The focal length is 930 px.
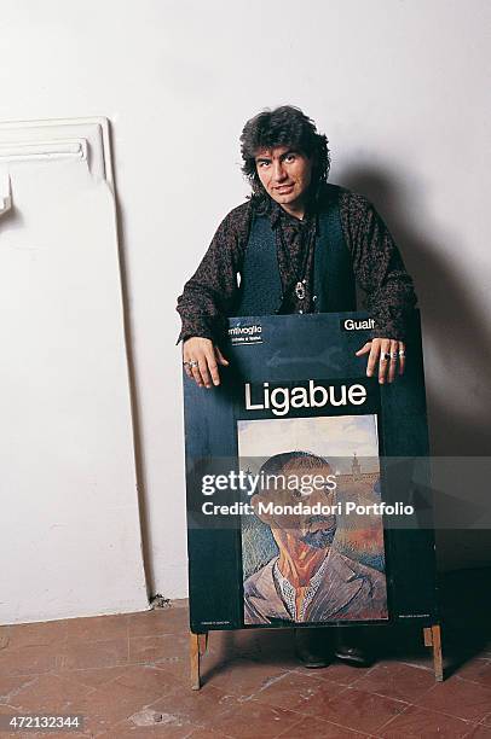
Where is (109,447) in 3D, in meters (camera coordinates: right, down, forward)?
(-0.48, 0.27, 3.27)

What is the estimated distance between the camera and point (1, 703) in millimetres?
2641

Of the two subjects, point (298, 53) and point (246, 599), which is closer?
point (246, 599)

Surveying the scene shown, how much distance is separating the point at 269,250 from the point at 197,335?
15.2 inches

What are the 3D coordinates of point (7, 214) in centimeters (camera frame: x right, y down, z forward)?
(-80, -52, 314)

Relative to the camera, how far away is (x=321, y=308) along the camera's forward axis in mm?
2805

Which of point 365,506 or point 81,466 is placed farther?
point 81,466

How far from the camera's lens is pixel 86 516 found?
10.8ft

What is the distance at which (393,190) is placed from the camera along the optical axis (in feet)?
10.8

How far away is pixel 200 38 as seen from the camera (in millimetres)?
3170

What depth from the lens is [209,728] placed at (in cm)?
243

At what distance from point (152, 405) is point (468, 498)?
123cm

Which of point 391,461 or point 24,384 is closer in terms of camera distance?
point 391,461

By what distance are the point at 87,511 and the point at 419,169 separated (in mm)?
1685

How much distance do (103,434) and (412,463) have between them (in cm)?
116

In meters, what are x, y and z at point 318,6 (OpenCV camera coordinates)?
(0.25, -1.25, 3.21)

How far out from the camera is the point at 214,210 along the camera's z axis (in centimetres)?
324

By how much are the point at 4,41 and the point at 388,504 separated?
197cm

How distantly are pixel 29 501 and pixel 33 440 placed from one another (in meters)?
0.22

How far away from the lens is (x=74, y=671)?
9.29 ft

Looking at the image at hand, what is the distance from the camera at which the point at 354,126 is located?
3258 millimetres
